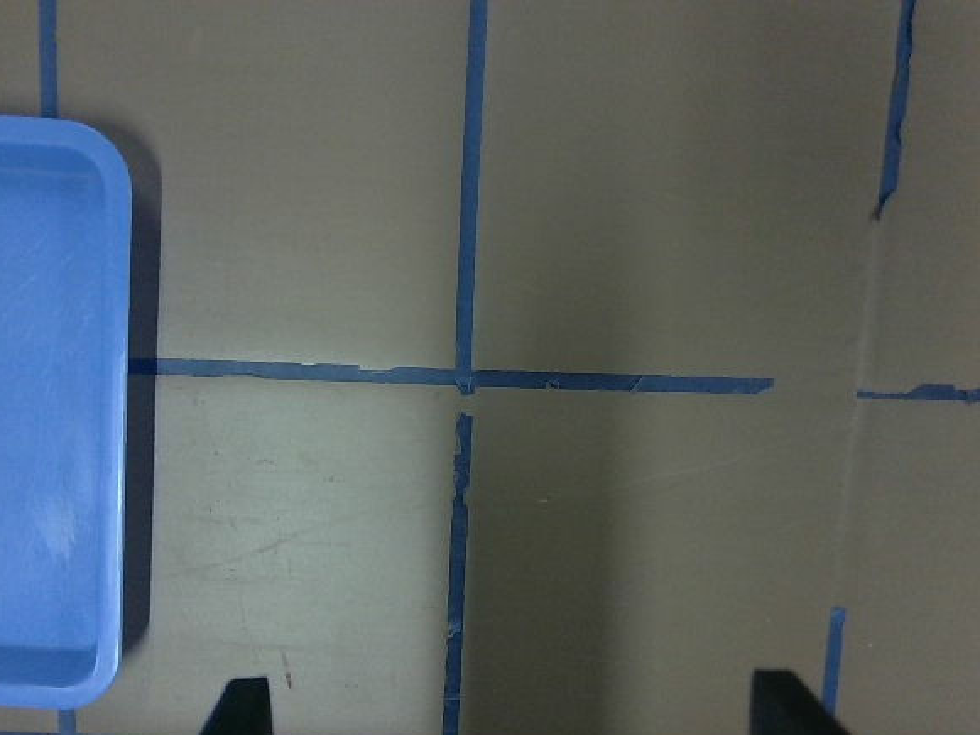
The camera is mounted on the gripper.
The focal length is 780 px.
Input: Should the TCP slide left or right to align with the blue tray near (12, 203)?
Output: left
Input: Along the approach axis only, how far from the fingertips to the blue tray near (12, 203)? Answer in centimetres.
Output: 30.0
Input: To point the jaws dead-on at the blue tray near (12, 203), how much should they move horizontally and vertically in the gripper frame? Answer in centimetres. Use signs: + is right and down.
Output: -25.8, -14.3
